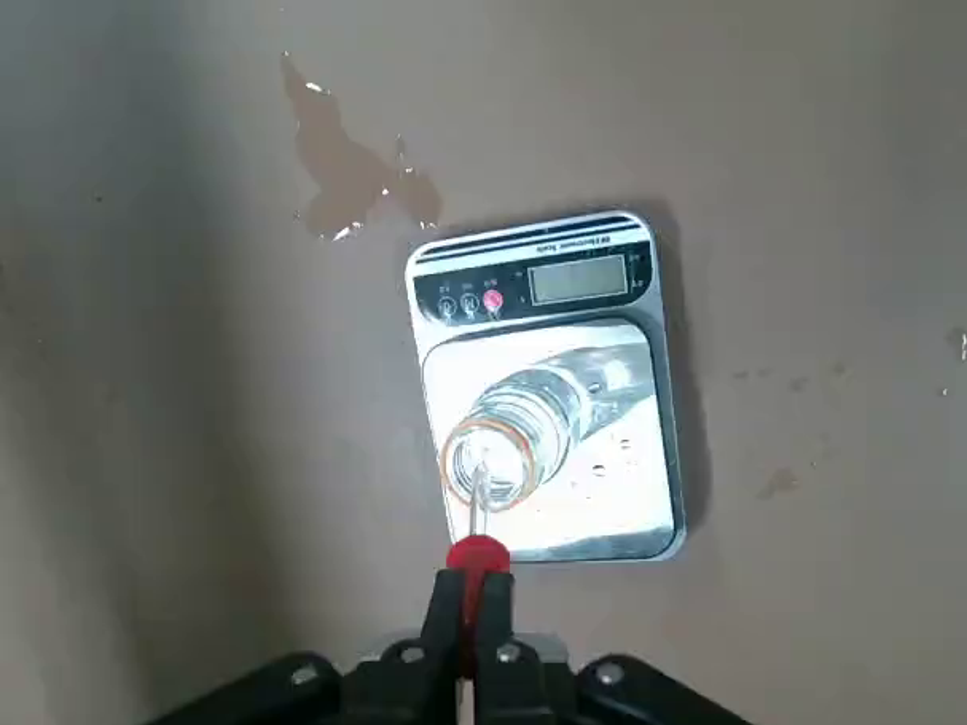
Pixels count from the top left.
- forward reach from fingertips to the thin brownish puddle (mm): 254
- the display forward offset from the jaw tips along the approach axis (mm): 202
- camera range to the red rubber bulb (mm): 161
- gripper line to the display, vertical (wrist cam) (mm): up: 89
- offset from gripper axis to the red rubber bulb (mm): right: 0, then up: 9
- Wrist camera up/down from the gripper axis toward the thin brownish puddle: up
- the display left or right of hand: right
